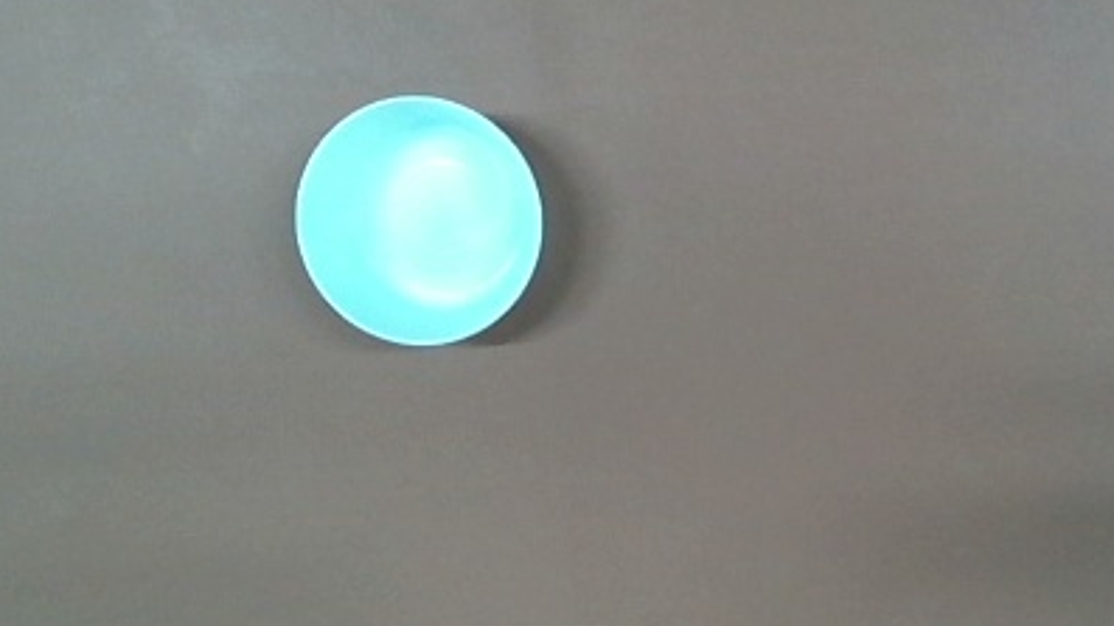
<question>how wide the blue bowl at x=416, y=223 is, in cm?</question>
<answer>It measures about 12.0 centimeters.</answer>
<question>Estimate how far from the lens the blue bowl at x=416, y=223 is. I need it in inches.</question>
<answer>Close to 22.0 inches.</answer>
